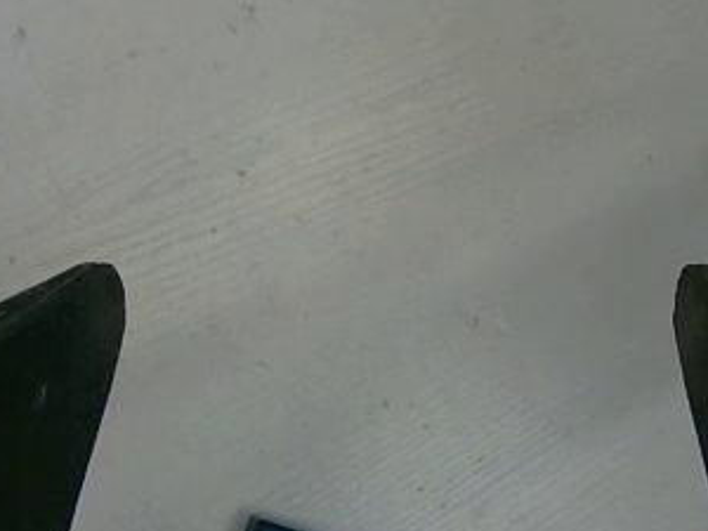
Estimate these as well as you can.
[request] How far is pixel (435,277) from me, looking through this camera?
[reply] ~33.3cm
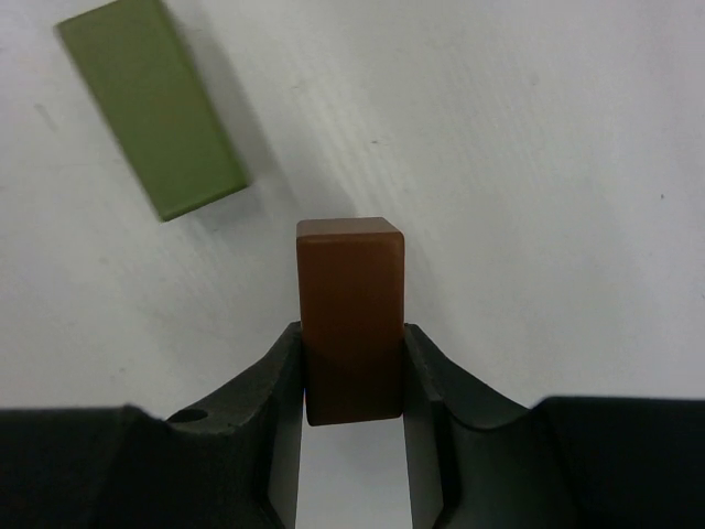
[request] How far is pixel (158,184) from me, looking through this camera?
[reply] ~13.0cm
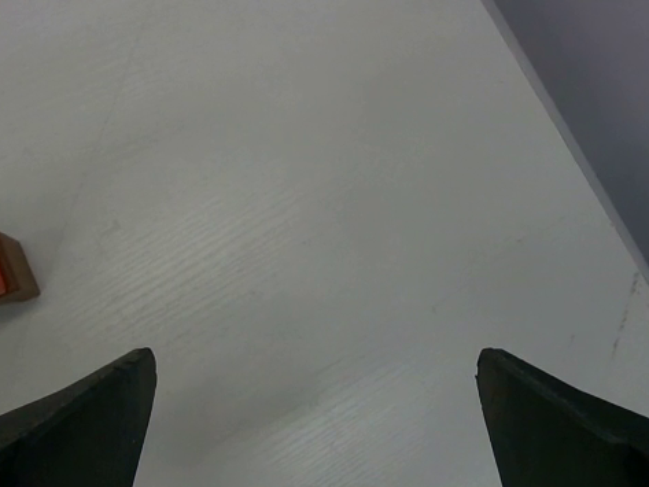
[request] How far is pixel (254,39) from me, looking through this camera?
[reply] ~29.0cm
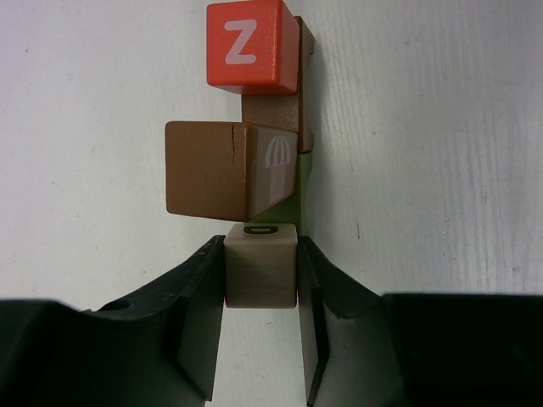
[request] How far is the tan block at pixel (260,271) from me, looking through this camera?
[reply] ~12.9cm
